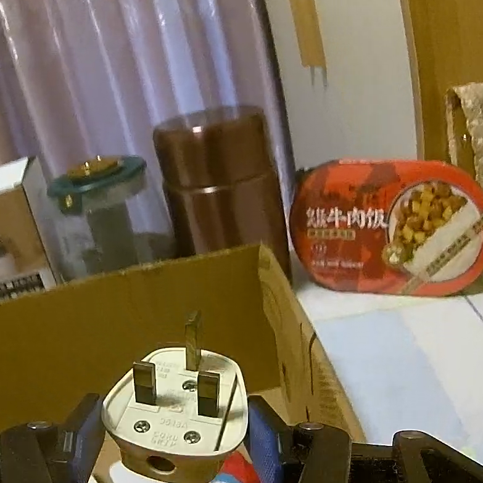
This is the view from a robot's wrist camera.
the white three-pin plug is the destination; in depth from the camera, the cardboard box at (63,336) goes closer
The red meal tub at (391,229) sits, compared with the white three-pin plug, to the right in the photo.
Horizontally in the image, the red meal tub at (391,229) is, relative to the cardboard box at (63,336), to the right.
